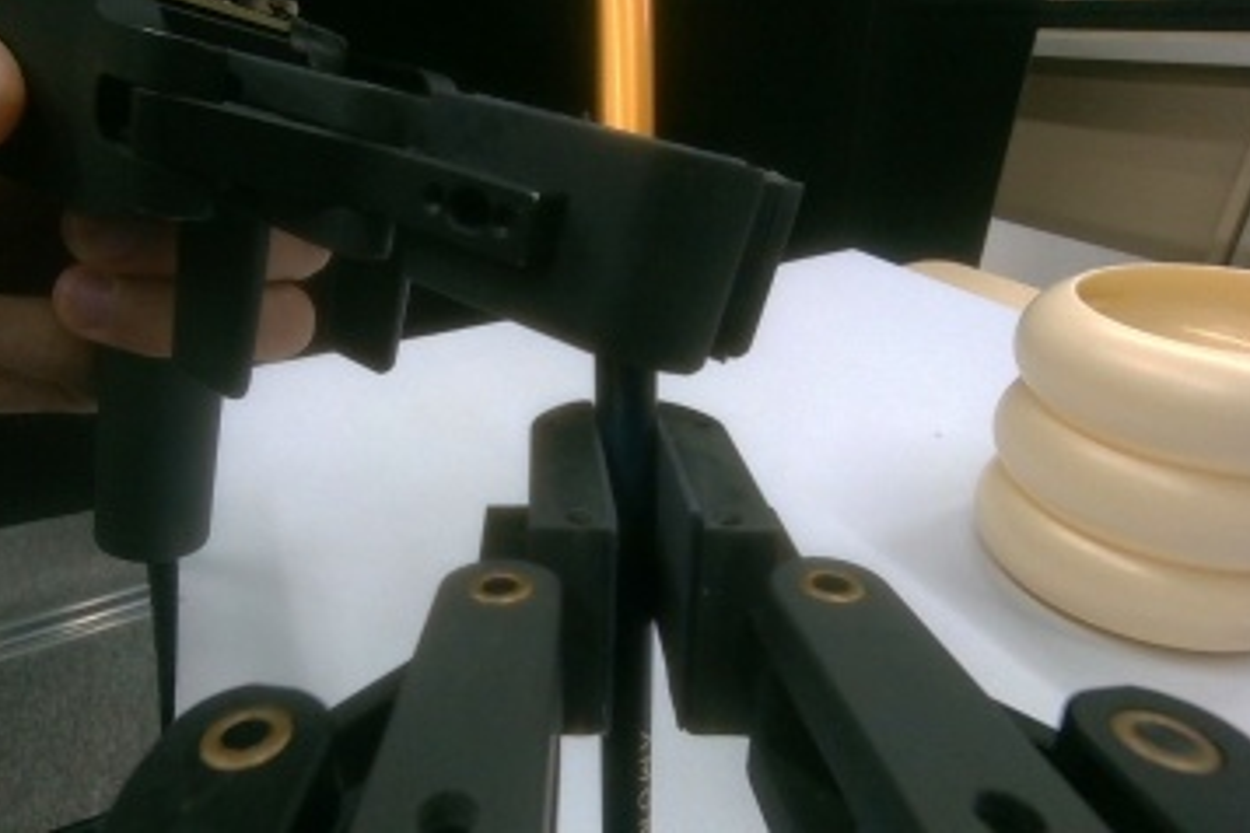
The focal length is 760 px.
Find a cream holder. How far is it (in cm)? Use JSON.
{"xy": [1136, 491], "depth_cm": 21.9}
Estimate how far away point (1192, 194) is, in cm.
132.7
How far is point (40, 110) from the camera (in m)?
0.137
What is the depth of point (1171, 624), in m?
0.227
